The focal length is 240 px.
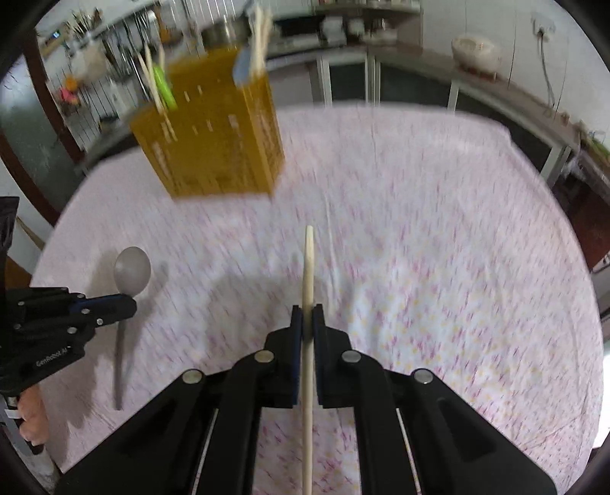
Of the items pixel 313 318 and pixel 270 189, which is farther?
pixel 270 189

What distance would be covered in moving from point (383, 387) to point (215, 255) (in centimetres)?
19.8

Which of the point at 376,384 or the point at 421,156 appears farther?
the point at 421,156

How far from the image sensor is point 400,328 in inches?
6.27

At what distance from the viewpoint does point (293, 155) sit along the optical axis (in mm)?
293

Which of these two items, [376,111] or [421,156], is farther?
[376,111]

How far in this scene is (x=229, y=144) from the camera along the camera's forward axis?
204 millimetres

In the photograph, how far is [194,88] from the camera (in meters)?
0.21

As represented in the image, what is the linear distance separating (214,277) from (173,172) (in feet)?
0.48

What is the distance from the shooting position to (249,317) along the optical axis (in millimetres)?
181

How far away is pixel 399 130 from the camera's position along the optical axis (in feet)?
1.00

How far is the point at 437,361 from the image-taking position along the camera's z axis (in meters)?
0.14

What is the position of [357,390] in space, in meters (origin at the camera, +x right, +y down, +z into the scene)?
(0.017, 0.045, 0.065)

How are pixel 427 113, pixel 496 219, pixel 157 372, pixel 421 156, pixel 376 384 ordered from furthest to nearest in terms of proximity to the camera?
pixel 427 113 > pixel 421 156 > pixel 496 219 > pixel 157 372 > pixel 376 384

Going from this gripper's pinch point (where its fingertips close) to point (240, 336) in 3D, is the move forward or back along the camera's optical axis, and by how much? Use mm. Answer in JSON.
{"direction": "forward", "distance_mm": 43}

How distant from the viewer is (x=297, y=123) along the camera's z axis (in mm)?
343

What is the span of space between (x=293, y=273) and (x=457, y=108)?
1.03 m

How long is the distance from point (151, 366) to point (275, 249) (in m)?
0.16

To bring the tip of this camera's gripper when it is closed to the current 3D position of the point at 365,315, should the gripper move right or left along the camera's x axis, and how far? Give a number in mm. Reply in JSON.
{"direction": "right", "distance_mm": 44}

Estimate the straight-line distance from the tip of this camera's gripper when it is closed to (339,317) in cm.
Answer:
5.1

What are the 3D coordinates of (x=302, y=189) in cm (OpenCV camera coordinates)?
(-0.3, -6.8, 25.4)

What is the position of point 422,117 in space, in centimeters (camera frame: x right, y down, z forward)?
(20.4, -23.3, 32.6)

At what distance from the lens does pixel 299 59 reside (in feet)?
2.61

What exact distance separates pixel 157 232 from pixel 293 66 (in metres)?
1.06

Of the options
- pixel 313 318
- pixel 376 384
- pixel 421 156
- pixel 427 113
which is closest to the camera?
pixel 376 384

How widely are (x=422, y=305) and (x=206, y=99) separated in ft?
0.83

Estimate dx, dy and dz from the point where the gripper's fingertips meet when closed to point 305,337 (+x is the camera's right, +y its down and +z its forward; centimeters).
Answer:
(-0.1, 0.8, -1.5)
